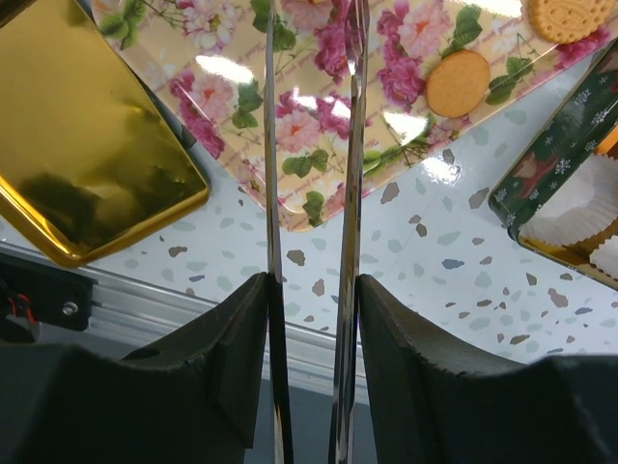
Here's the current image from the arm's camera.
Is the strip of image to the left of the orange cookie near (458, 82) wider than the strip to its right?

yes

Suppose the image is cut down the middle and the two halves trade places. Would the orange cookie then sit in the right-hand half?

no

